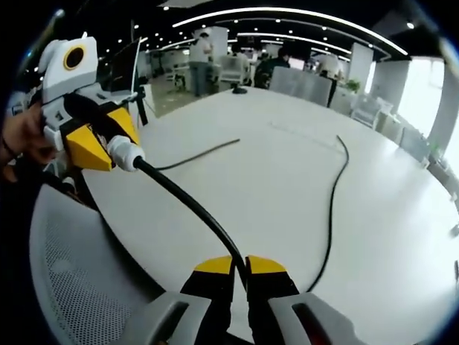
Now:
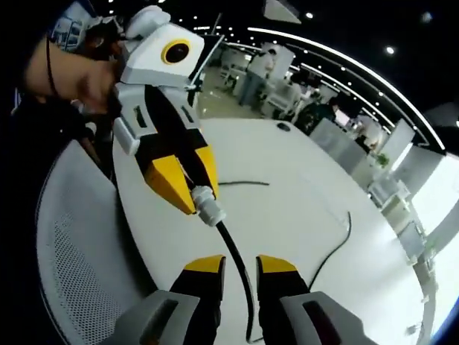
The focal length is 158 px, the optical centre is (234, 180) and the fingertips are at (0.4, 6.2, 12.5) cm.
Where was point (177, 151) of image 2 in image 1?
[90, 122]
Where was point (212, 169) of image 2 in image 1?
[126, 122]
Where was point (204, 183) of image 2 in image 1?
[117, 134]
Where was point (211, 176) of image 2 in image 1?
[126, 128]
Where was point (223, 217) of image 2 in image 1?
[138, 152]
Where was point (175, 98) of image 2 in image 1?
[88, 92]
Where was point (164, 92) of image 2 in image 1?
[79, 92]
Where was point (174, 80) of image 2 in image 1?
[84, 79]
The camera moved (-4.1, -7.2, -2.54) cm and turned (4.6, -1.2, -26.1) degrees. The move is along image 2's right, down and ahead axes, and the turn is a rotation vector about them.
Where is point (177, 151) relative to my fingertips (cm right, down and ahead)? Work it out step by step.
Match in image 1: (90, 122)
Lens distortion: too large to triangulate
Depth ≈ 13.7 cm
Right of the camera ≈ -5.2 cm
Down from the camera ≈ -2.6 cm
From the fingertips = (right, down, depth) − fingertips = (-5.2, -2.6, 13.7) − (0.4, 6.2, 12.5) = (-5.6, -8.8, 1.2) cm
If I closed now, would that point be between the fingertips? no
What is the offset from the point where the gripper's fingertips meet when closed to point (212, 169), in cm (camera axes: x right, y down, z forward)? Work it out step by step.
Match in image 1: (126, 122)
Lens distortion: too large to triangulate
Depth ≈ 13.9 cm
Right of the camera = (x − centre x) × depth ÷ focal length = (212 − 234) × 13.9 ÷ 158 = -1.9 cm
Down from the camera = (y − centre y) × depth ÷ focal length = (169 − 180) × 13.9 ÷ 158 = -1.0 cm
From the fingertips = (right, down, depth) − fingertips = (-1.9, -1.0, 13.9) − (0.4, 6.2, 12.5) = (-2.3, -7.2, 1.4) cm
If I closed now, would that point be between the fingertips? no
